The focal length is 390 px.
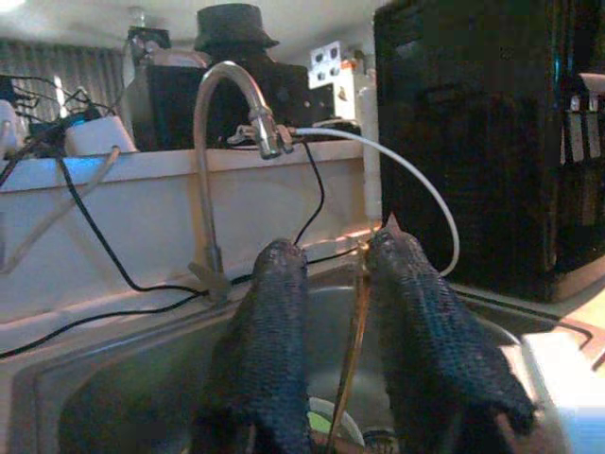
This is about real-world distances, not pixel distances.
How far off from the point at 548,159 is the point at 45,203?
62.5cm

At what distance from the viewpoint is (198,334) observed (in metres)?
0.523

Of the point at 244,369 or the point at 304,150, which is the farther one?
the point at 304,150

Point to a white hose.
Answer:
(423, 177)

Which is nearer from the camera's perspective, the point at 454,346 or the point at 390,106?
the point at 454,346

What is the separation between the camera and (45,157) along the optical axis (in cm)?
45.6

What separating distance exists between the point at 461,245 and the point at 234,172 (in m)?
0.373

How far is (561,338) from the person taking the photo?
0.438 ft

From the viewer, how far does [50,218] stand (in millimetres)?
461

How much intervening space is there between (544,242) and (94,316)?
61.3 cm

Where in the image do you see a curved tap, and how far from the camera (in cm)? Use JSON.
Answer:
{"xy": [202, 142], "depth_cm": 53.4}

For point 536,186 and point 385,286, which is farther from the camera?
point 536,186

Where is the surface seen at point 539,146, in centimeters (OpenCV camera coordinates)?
(29.6, -10.9, 47.9)

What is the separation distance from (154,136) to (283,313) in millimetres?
633

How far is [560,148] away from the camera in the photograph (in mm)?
478

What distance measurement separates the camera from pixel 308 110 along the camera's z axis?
2.522ft

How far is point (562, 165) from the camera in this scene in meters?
0.484

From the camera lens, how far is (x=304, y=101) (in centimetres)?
76.3

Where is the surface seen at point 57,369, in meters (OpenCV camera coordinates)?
(-0.284, 0.156, 0.433)
